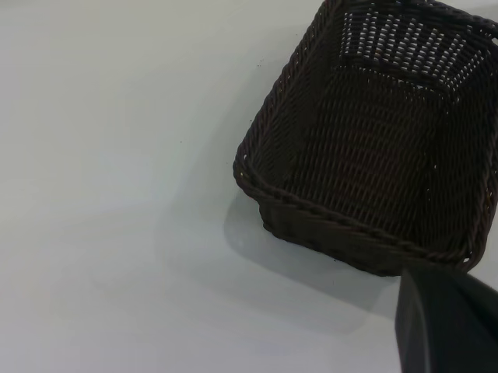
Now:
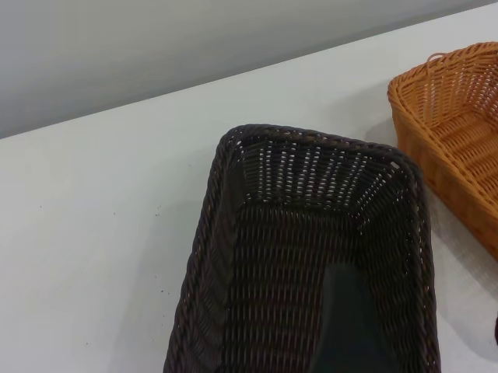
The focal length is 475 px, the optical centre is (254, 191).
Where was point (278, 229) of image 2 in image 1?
[367, 93]
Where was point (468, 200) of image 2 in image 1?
out of view
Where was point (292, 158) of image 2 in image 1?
[397, 22]
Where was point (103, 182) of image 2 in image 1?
[217, 32]
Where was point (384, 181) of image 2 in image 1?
[482, 58]
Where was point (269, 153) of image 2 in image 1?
[376, 14]
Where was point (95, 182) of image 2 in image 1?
[210, 31]
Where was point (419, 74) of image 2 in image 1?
out of view
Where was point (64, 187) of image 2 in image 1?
[184, 30]
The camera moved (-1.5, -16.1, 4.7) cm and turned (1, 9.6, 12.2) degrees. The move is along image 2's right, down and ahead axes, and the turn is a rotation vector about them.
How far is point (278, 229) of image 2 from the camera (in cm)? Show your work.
In image 1: (367, 93)
Lens distortion: small
With the camera's turn undone = (367, 93) rotated by (-1, -9.6, -12.2) degrees = (264, 91)
Shift in y = 91 - 229 = -138 px
Pixels from centre = 91 - 191 = -100 px
Depth = (focal length * move down - pixels from centre * move ahead) / shift = (475 * (-16.1) - (-100) * 4.7) / (-138) = (-7647.5 - (-470)) / (-138) = -7177.5 / (-138) = 52.0 cm
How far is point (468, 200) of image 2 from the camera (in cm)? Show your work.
In image 1: out of view, so can't triangulate
Depth: about 50.2 cm
